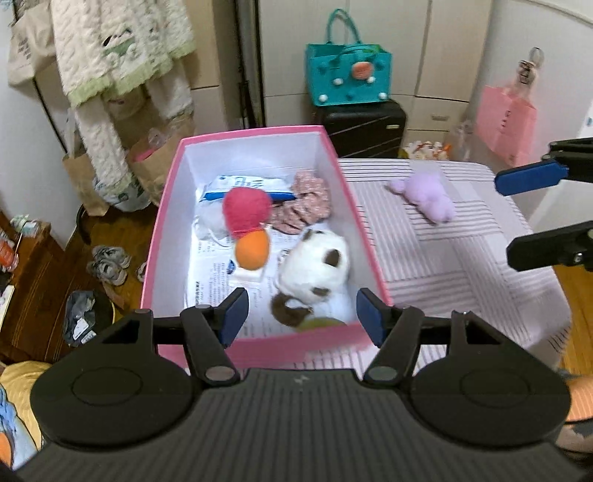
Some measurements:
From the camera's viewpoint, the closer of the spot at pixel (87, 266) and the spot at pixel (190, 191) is the spot at pixel (190, 191).
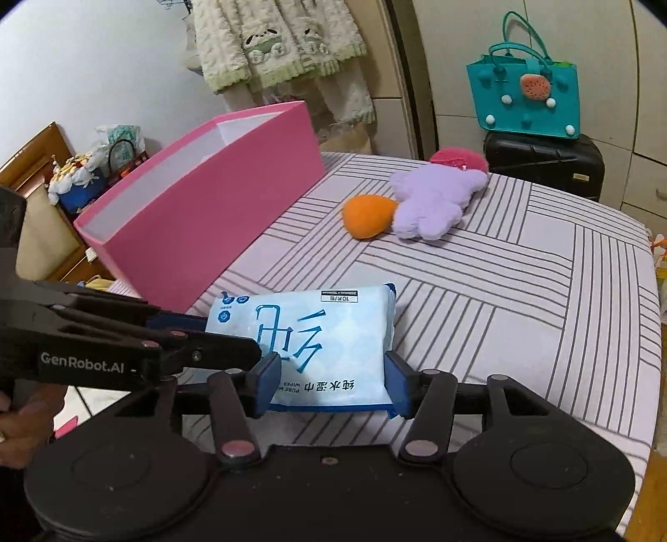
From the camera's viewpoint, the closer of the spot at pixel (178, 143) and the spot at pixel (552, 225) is the spot at pixel (552, 225).
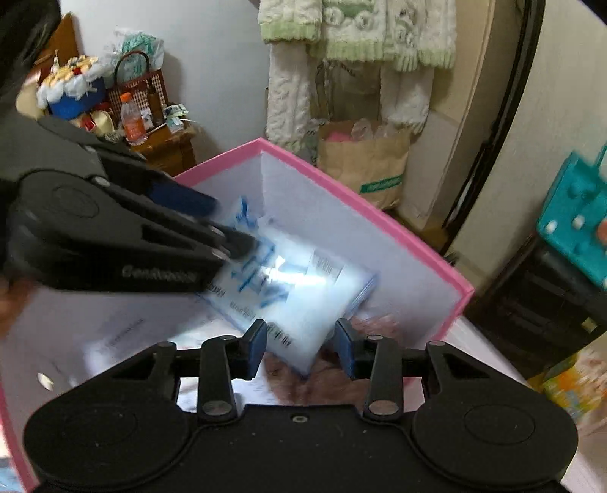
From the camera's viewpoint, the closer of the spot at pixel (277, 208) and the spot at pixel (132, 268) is the spot at pixel (132, 268).
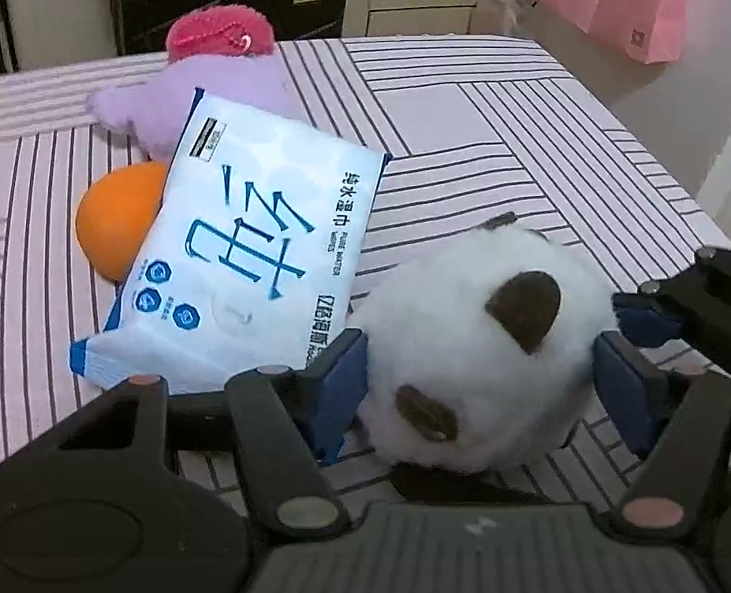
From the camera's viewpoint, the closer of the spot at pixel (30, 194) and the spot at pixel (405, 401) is the spot at pixel (405, 401).
